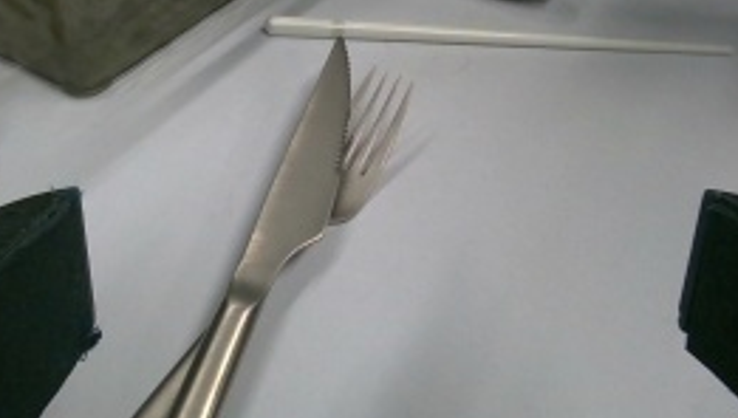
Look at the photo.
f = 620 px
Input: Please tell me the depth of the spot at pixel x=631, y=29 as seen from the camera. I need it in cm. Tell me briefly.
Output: In this image, the depth of the spot at pixel x=631, y=29 is roughly 33.6 centimeters.
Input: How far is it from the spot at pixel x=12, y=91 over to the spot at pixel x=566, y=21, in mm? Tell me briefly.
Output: The distance from the spot at pixel x=12, y=91 to the spot at pixel x=566, y=21 is 272 millimeters.
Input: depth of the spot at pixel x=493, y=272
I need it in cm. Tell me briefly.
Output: From the viewpoint of this photo, the spot at pixel x=493, y=272 is 21.0 centimeters away.
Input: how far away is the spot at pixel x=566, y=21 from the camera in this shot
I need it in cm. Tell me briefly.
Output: The camera sees the spot at pixel x=566, y=21 at a depth of 33.1 centimeters.
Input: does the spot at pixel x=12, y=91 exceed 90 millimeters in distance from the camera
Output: Yes
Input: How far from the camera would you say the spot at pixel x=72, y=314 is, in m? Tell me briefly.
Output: Measured from the camera, the spot at pixel x=72, y=314 is 0.079 meters away.
